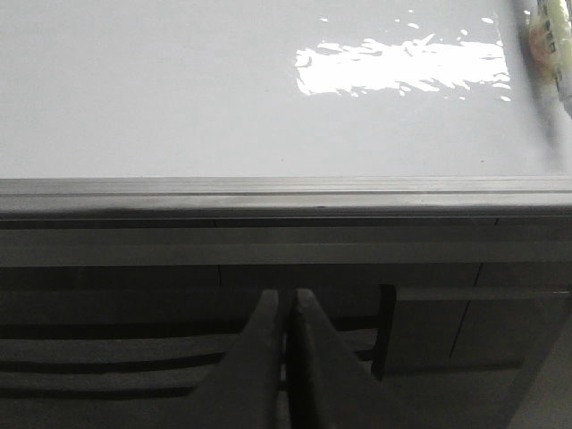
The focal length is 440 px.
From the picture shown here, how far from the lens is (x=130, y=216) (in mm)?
246

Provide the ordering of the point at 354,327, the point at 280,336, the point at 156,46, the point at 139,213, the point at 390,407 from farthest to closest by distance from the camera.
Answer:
1. the point at 354,327
2. the point at 156,46
3. the point at 139,213
4. the point at 280,336
5. the point at 390,407

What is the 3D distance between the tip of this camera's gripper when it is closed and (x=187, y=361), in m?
0.308

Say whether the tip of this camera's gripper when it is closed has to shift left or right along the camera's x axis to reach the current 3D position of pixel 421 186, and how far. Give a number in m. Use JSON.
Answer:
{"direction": "right", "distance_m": 0.077}

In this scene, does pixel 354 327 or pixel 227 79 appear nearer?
pixel 227 79

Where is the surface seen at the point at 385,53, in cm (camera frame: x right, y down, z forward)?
(5.9, -8.6, 26.4)

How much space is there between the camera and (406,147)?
0.254m

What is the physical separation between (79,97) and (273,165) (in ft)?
0.399

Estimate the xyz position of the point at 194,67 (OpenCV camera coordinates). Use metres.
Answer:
(-0.055, -0.077, 0.264)

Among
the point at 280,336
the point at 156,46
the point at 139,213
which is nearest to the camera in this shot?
the point at 280,336

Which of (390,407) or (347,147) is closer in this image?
(390,407)

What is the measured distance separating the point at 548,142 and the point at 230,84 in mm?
186

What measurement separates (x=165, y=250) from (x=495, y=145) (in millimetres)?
202

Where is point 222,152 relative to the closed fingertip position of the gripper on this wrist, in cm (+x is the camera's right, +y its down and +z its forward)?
(-3.6, -5.9, 13.9)

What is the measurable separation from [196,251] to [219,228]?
2.7 centimetres

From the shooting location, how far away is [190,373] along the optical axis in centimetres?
40.3

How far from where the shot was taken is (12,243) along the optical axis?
10.17 inches

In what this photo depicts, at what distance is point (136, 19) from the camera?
0.883 feet

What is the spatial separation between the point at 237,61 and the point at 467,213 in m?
0.159

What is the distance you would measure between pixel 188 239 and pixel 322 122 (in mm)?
104

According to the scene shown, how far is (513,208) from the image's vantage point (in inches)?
9.59

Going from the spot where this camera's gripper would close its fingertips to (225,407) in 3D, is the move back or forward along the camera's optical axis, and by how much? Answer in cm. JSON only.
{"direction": "back", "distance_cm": 5.2}

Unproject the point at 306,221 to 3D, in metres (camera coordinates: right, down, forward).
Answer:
(0.011, 0.014, 0.246)

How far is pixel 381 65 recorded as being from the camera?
0.863 feet

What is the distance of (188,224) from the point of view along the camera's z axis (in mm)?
249

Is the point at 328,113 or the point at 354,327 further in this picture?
the point at 354,327

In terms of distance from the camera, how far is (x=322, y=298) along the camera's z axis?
0.342m
